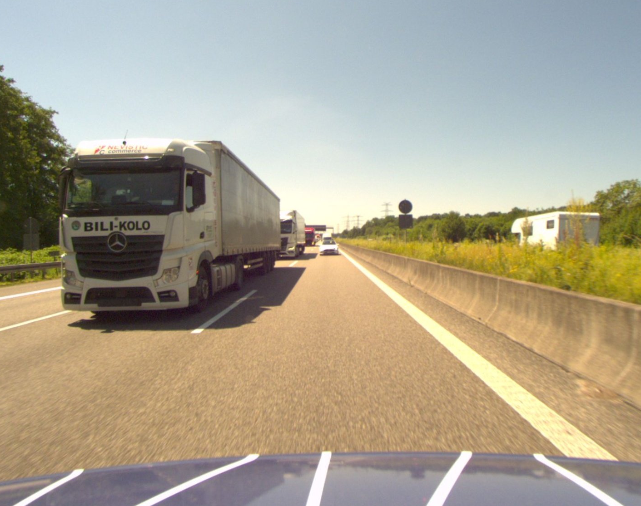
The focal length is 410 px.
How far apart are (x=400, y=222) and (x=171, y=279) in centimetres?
1581

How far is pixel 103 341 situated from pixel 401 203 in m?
17.3

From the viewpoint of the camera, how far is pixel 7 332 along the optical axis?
26.8 feet

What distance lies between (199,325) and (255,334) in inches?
65.2

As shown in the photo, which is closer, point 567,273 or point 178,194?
point 567,273

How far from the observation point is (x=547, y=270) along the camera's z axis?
745 cm

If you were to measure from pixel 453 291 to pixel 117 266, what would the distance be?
692cm

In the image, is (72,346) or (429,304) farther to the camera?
(429,304)

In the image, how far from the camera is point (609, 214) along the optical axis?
19.9 metres

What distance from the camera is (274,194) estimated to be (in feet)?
69.9

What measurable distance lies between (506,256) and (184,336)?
23.0ft

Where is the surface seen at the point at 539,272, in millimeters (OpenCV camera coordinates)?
(4010, 349, 7478)

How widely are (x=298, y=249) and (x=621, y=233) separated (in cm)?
2296

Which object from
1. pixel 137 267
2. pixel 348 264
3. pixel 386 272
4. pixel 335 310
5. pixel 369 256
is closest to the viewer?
pixel 137 267

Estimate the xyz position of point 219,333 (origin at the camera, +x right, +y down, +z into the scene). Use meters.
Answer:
(-1.83, 1.46, 7.62)

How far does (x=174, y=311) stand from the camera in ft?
26.2

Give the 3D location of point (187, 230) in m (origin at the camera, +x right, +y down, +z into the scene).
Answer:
(-2.63, -0.44, 8.28)

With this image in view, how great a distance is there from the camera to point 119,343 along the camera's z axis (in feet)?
23.1

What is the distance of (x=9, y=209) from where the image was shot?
36872mm

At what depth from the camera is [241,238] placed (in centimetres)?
1301

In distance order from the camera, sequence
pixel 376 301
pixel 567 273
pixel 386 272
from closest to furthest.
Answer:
1. pixel 567 273
2. pixel 376 301
3. pixel 386 272

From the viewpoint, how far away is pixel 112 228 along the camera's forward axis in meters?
7.89

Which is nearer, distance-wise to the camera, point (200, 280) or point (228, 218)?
point (200, 280)
